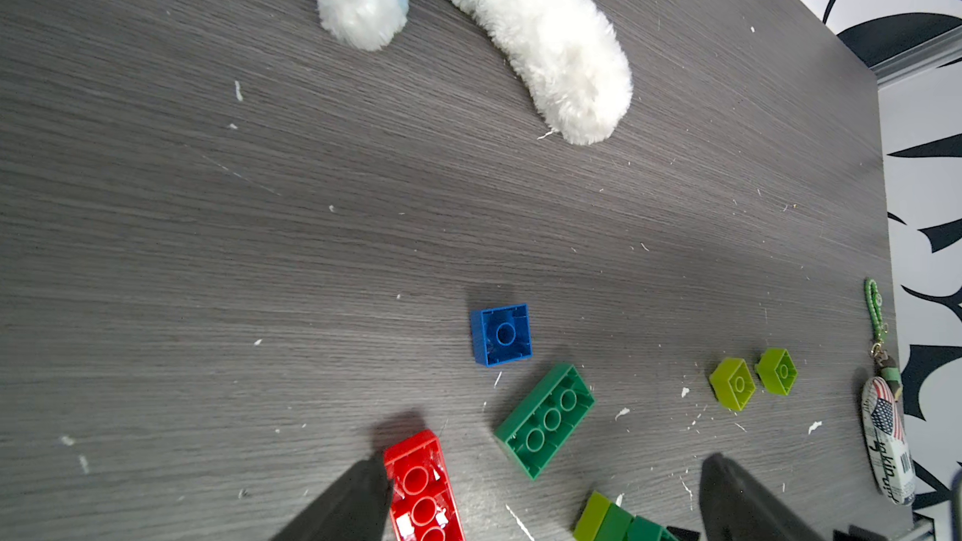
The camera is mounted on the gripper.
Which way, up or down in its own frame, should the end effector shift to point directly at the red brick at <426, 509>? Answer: down
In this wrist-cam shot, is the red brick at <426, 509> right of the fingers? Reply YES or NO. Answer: NO
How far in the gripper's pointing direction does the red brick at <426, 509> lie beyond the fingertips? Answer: ~59 mm
